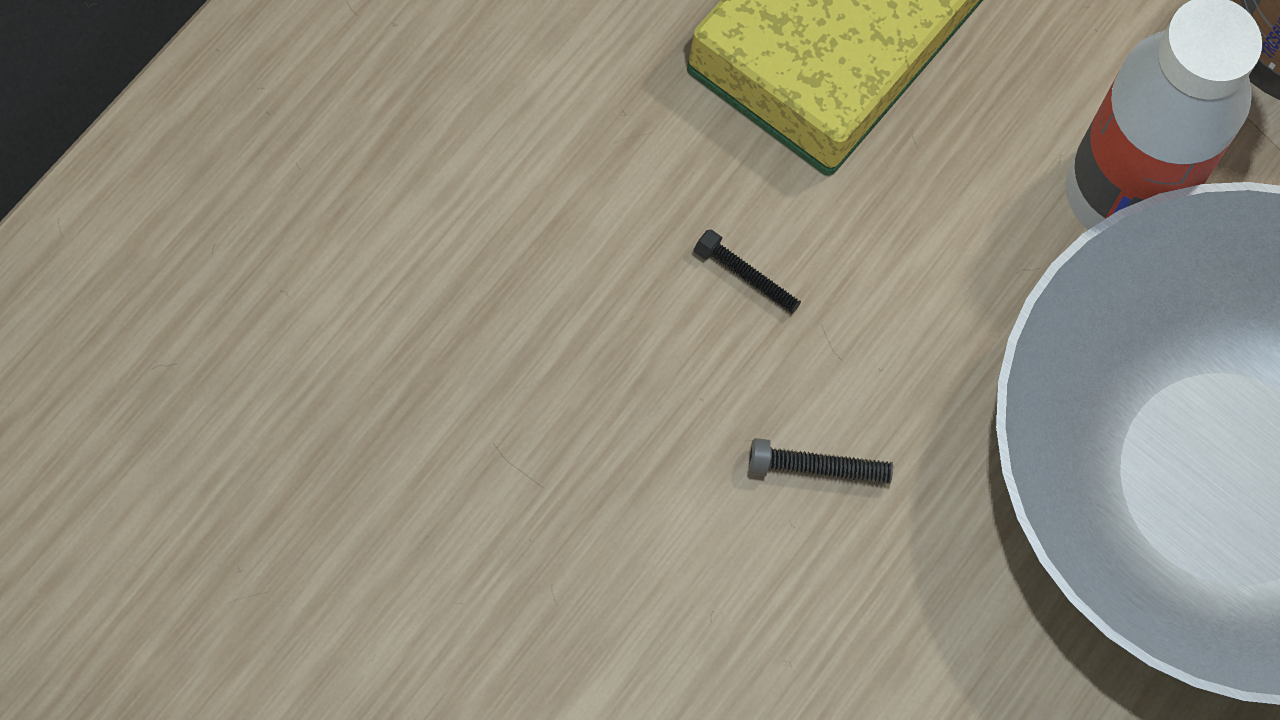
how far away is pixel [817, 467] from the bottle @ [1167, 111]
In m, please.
0.165 m

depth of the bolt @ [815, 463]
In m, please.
0.902 m

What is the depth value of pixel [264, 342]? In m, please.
0.912 m

